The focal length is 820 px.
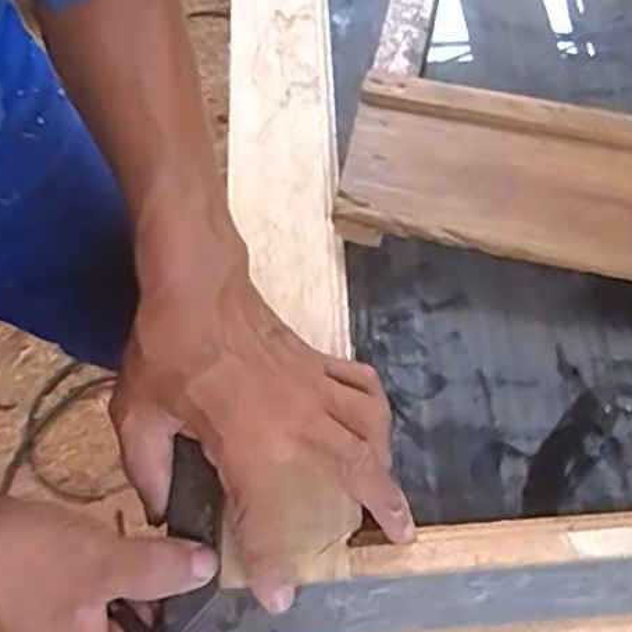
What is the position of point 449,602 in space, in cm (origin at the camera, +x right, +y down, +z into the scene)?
(6.5, 13.8, 39.9)

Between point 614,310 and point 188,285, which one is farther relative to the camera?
point 614,310

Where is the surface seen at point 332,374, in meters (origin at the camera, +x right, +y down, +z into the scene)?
(0.009, 0.030, 0.430)

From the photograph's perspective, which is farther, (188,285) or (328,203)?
(328,203)

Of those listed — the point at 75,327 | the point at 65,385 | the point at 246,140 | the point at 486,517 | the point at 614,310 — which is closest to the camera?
the point at 486,517

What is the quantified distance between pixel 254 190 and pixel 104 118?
0.355 ft

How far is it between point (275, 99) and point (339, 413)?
243 millimetres

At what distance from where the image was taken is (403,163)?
1.669ft

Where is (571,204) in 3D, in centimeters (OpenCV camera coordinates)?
(15.5, -6.8, 48.6)

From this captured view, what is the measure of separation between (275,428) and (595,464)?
0.588 feet

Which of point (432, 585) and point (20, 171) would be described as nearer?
point (432, 585)

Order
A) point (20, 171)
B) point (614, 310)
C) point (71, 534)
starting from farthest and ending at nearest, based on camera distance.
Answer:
point (20, 171), point (614, 310), point (71, 534)

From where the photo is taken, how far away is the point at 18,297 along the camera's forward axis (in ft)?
2.242

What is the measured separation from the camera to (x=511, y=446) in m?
0.449

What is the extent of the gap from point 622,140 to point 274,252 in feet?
0.773

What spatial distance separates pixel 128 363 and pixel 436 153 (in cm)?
23.1

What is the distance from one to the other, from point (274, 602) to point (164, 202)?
0.199 meters

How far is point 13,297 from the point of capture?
68.2 centimetres

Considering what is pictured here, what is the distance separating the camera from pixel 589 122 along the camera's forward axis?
1.695ft

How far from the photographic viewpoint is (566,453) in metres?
0.448

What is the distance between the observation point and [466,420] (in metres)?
0.457

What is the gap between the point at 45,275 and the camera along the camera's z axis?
0.662 meters

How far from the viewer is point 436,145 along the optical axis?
512mm
